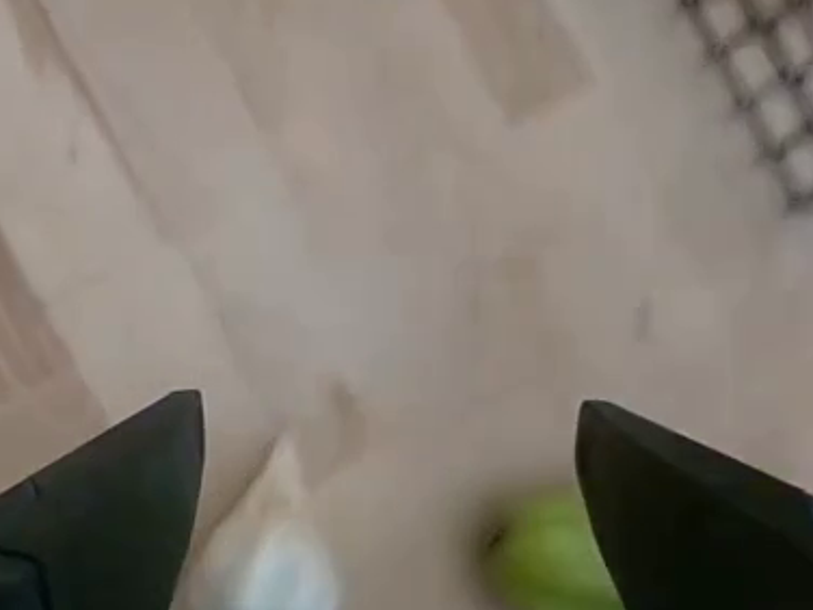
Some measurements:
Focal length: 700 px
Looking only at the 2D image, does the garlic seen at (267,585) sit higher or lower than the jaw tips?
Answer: lower
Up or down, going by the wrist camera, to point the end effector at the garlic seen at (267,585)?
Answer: down
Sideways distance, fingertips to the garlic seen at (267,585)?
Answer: 1.2in left
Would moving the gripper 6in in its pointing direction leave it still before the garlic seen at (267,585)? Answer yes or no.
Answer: no
